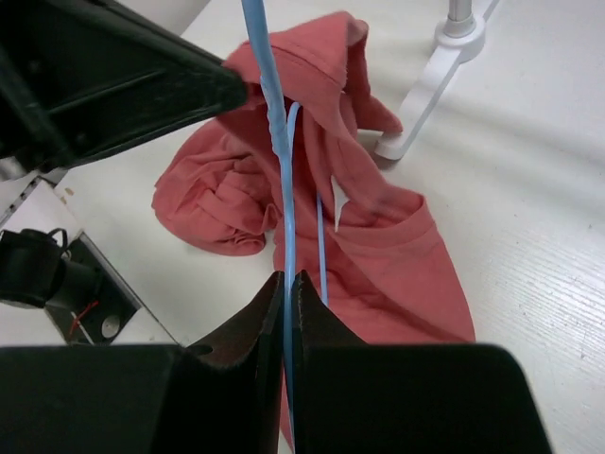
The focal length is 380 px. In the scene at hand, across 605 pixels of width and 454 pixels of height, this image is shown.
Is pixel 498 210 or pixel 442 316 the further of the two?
pixel 498 210

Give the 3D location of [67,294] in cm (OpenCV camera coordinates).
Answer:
(-31.3, 8.6, 48.9)

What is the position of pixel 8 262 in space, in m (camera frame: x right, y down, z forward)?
(-0.329, 0.037, 0.411)

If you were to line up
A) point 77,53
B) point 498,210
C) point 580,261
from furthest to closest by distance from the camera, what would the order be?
point 498,210
point 580,261
point 77,53

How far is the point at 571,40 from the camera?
410mm

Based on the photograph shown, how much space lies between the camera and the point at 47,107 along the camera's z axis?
5.77 inches

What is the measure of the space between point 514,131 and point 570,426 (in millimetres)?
280

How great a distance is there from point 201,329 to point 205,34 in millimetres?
539

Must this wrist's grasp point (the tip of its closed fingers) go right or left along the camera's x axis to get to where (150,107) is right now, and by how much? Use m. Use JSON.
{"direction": "left", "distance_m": 0.062}

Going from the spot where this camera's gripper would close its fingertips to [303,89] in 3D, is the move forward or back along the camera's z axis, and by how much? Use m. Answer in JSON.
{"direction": "forward", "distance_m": 0.026}

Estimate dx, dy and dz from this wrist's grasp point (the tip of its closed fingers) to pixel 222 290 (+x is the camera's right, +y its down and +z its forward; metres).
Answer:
(-0.095, 0.056, 0.311)

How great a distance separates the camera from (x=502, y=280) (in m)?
0.35

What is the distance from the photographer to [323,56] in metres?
0.17

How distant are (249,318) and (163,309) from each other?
0.43 m

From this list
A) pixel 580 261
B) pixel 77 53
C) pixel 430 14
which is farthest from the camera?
pixel 430 14

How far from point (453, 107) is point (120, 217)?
50.2 cm

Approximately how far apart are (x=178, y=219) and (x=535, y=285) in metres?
0.39

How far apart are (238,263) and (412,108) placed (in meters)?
0.28

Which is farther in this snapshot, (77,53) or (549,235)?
(549,235)

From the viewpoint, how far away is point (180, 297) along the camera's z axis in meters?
0.48

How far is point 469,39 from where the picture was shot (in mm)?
428

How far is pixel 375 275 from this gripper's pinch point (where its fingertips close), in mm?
206

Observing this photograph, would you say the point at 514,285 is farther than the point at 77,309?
No

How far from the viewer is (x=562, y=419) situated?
0.29m

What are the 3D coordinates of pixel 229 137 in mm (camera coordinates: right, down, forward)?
(-109, -133, 540)

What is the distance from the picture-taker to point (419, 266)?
34.3 centimetres

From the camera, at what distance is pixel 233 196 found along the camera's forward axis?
43.0 centimetres
